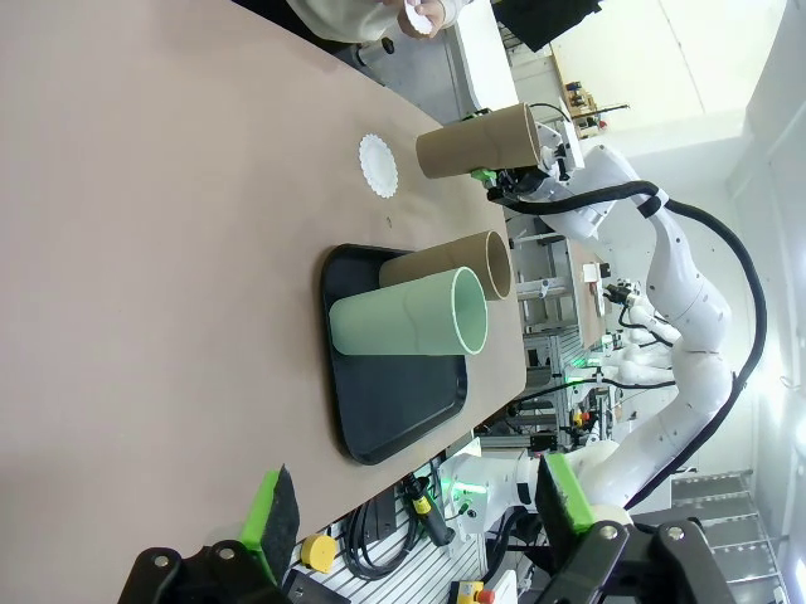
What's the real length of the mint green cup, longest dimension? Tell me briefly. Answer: Estimated 0.169 m.
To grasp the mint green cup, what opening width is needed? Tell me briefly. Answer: Looks like 0.072 m.
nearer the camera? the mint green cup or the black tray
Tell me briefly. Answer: Looks like the mint green cup.
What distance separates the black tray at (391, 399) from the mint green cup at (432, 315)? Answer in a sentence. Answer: I'd say 0.204 m.
